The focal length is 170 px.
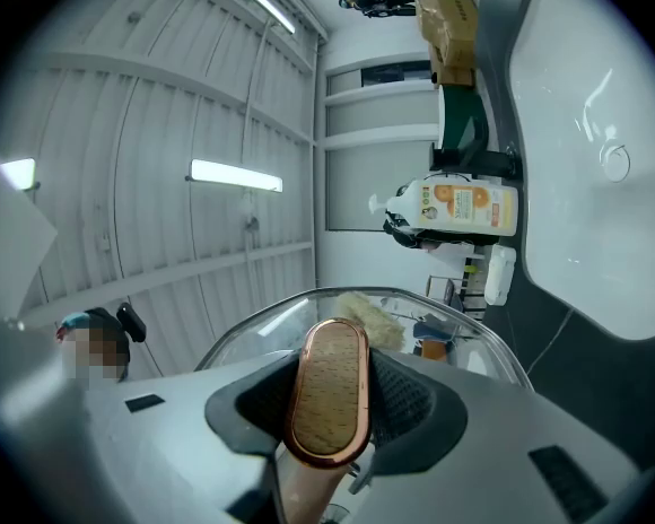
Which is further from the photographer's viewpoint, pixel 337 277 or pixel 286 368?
pixel 337 277

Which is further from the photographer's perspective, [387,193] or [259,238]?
[387,193]

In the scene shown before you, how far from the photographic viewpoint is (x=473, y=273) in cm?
199.8

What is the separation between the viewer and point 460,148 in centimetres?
24.4

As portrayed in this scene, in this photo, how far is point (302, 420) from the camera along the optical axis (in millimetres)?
62

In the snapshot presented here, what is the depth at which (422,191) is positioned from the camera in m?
0.288

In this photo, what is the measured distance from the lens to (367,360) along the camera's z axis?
0.281 feet

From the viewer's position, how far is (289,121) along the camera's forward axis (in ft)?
8.109

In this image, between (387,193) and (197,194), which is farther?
(387,193)

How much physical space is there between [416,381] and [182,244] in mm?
2075

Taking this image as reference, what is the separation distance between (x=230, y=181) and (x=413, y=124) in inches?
111.47

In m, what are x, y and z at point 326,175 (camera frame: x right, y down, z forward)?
(-0.024, -1.712, 3.192)

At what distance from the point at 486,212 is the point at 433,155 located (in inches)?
6.09

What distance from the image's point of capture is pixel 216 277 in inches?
71.50

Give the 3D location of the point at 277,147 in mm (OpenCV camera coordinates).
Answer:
(-820, -1839, 2423)

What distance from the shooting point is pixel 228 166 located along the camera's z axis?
1.459m

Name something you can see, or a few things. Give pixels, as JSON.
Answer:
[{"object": "scrubber", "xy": [367, 312]}, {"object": "glass dome", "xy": [452, 321]}]

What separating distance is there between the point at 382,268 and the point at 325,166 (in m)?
2.240
